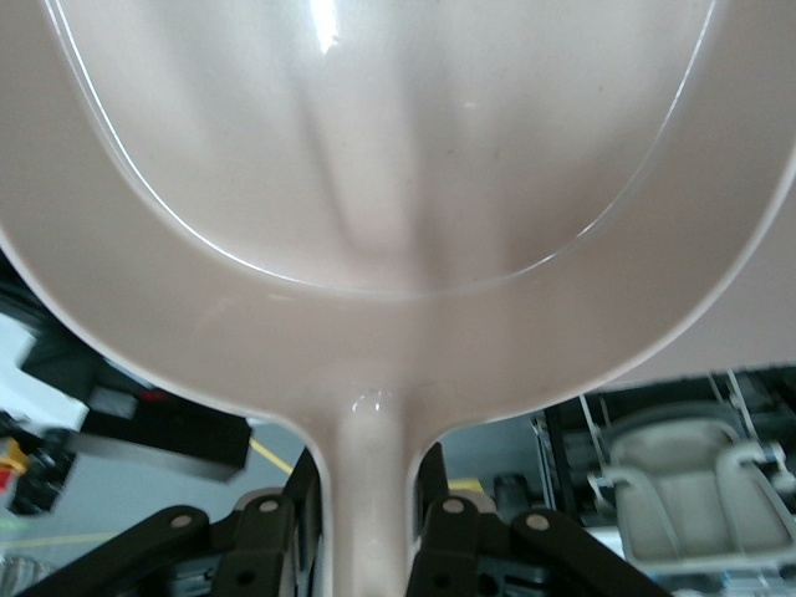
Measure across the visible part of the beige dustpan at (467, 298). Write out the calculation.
True size ≈ 17.7 cm
Edge pixels: (42, 298), (715, 298)
Size in pixels = 715 - 42 = 673 px
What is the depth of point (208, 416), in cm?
68.9
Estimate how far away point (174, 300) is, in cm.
15.8
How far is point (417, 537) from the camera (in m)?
0.132
